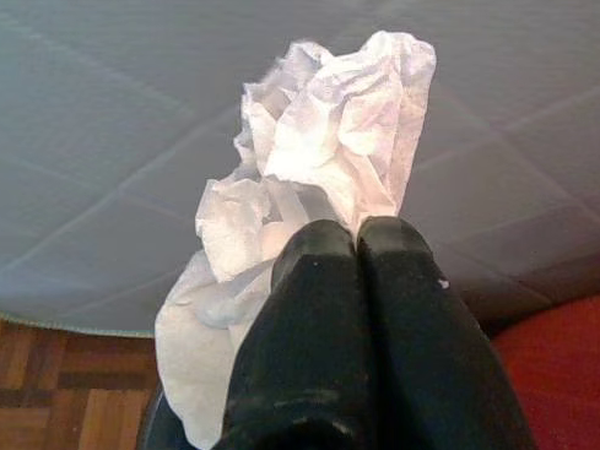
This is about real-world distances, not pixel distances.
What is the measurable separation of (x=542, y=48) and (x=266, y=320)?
0.588 feet

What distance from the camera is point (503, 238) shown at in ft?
1.199

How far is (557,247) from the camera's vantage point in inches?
14.85

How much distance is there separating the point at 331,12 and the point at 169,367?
0.129m

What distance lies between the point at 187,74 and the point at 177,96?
1.7cm

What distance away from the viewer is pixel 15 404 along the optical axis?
712mm

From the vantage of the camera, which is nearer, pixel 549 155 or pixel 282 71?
pixel 282 71

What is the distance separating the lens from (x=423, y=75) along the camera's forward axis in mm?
111

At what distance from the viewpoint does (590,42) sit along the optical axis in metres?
0.182

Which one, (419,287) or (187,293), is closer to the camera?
(419,287)

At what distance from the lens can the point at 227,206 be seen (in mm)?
126

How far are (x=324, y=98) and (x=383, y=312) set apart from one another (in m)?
0.060

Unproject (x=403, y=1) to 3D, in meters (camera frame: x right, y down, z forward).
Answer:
(0.036, -0.078, 0.168)

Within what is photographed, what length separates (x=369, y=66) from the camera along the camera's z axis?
0.341 ft

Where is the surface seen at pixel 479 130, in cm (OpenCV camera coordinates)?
(8.9, -4.7, 23.8)

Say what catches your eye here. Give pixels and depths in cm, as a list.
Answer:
- crumpled white tissue (307, 164): 11.1 cm

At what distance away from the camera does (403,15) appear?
174 mm

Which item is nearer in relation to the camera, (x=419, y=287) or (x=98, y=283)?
(x=419, y=287)
